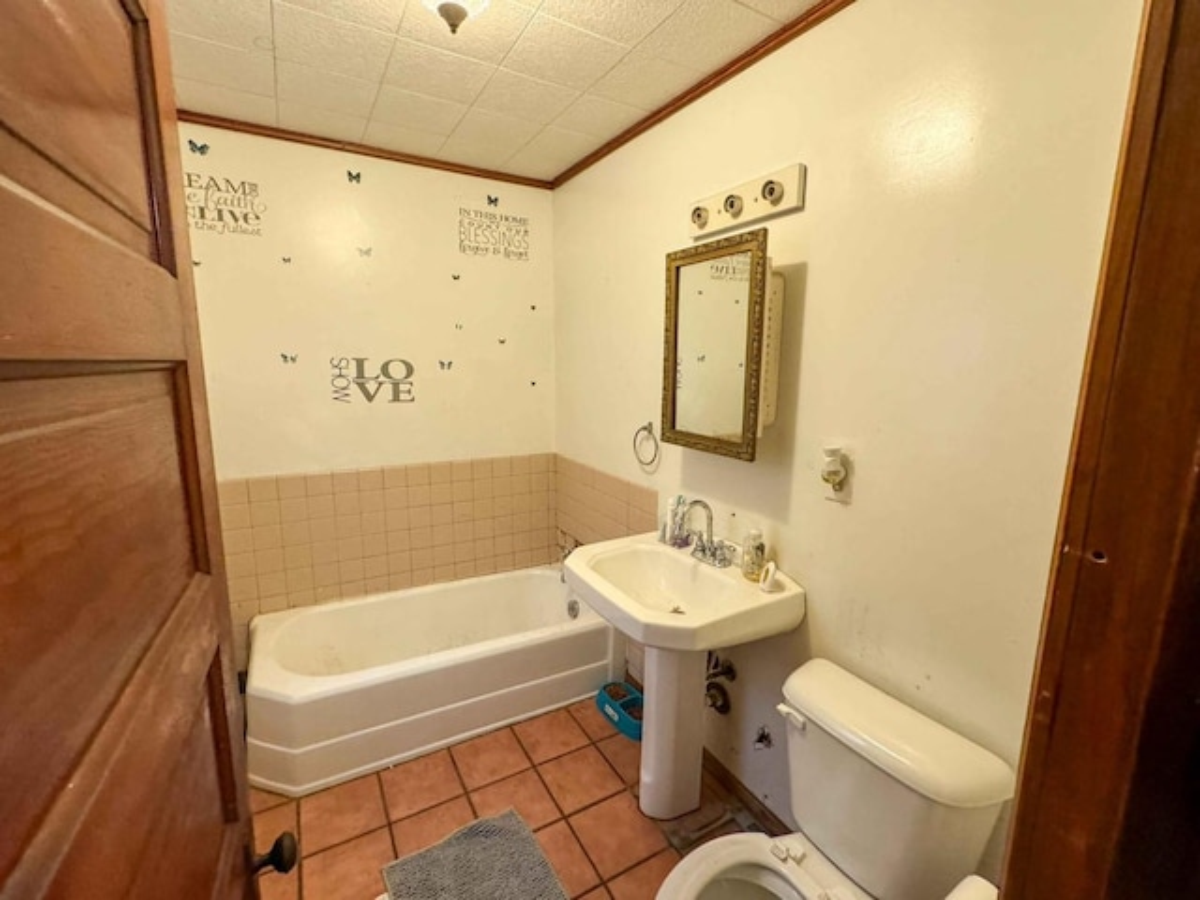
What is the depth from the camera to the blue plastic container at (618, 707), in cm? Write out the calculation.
Edges: (625, 681), (625, 737)
True size across the line of sight: about 23.0 cm
Size in pixels = 737 - 681 = 56 px
Focal length: about 540 px
Depth = focal length * true size / size in pixels = 540 * 23.0 / 56 = 221.8 cm
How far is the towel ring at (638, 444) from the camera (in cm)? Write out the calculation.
Edges: (640, 425), (651, 466)
True size across the line of sight: about 17.2 cm
Size in pixels = sqrt((651 - 640)^2 + (466 - 425)^2) = 42 px
Depth = focal length * true size / size in pixels = 540 * 17.2 / 42 = 221.1 cm
